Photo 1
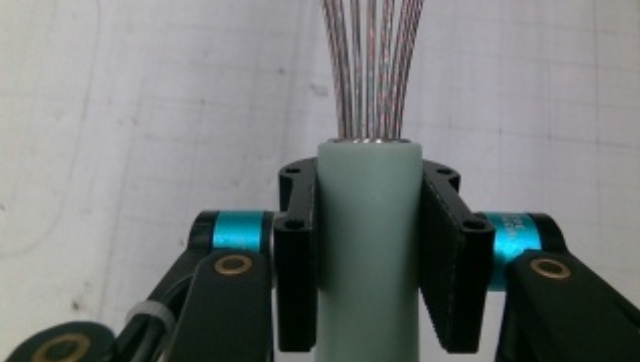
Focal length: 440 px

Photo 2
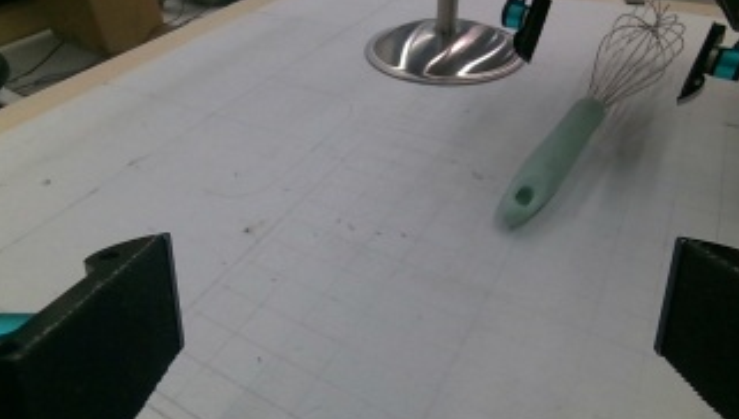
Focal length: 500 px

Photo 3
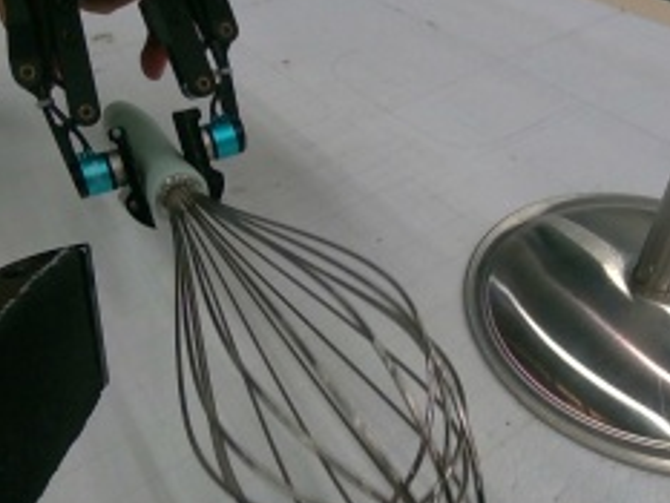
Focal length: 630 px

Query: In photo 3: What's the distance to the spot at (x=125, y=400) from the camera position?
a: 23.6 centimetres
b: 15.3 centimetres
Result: a
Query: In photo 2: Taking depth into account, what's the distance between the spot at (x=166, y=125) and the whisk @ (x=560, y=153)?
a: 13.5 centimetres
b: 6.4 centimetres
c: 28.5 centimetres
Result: c
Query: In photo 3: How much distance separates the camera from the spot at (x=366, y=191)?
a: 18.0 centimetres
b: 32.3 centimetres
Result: b
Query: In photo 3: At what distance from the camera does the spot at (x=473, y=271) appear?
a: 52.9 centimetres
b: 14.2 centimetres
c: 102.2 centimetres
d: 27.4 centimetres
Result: d
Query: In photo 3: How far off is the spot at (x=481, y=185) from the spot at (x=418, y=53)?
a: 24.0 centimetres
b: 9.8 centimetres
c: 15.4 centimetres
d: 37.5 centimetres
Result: c
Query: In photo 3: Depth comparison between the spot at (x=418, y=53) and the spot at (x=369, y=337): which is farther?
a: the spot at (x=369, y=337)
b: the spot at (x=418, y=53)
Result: b
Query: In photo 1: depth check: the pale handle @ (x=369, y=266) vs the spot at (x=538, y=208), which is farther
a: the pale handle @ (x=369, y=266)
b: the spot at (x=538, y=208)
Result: b
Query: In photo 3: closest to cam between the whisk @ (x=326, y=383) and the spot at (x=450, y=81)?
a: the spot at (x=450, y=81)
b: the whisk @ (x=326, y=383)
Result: b
